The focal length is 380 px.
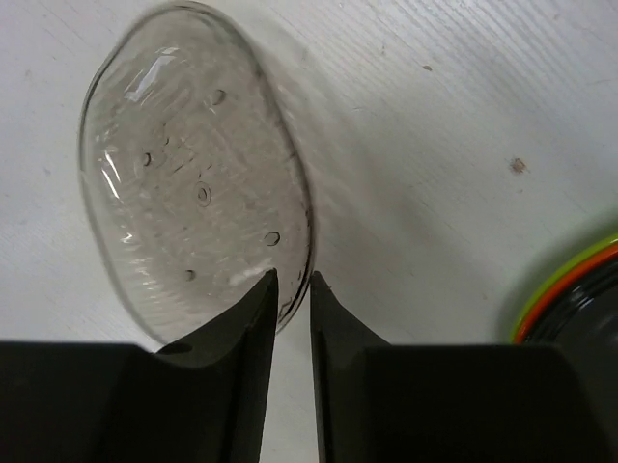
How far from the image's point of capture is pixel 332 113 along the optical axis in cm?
16.8

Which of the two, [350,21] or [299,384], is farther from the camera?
[299,384]

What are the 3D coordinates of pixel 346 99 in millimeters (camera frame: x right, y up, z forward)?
(16, 60, 165)

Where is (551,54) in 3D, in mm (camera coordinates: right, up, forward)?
(90, 68, 139)

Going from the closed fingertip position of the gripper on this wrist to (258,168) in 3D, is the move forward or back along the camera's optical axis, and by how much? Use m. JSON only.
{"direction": "forward", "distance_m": 0.035}

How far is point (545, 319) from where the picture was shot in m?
0.154

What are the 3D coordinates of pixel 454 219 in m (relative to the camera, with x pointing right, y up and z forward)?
(0.066, 0.008, 0.173)

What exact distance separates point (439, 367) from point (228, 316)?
7.2 cm

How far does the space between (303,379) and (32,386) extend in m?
0.221

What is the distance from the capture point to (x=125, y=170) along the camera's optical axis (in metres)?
0.205

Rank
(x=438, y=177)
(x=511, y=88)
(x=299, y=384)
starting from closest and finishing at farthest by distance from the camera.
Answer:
1. (x=511, y=88)
2. (x=438, y=177)
3. (x=299, y=384)

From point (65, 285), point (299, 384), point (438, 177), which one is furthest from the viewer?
point (65, 285)

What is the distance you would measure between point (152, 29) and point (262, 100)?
6.2 cm

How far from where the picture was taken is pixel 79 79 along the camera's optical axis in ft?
0.642

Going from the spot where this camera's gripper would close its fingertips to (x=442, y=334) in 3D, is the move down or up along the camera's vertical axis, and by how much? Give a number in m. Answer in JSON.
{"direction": "down", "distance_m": 0.034}

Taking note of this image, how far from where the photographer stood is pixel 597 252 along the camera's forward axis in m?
0.144

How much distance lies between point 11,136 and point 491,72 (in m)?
0.261

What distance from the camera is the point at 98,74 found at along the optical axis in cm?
19.1

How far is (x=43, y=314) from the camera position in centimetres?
28.3

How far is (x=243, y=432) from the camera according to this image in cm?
7.2

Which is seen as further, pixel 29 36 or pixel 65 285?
pixel 65 285

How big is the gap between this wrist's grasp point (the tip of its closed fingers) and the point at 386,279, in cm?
6.4

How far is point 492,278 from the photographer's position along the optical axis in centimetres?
17.9

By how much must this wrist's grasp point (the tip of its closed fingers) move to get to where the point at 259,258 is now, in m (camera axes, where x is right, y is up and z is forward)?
(-0.020, 0.005, 0.053)

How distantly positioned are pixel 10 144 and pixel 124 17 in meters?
0.116

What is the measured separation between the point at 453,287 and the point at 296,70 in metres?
0.126

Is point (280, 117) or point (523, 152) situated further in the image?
point (280, 117)
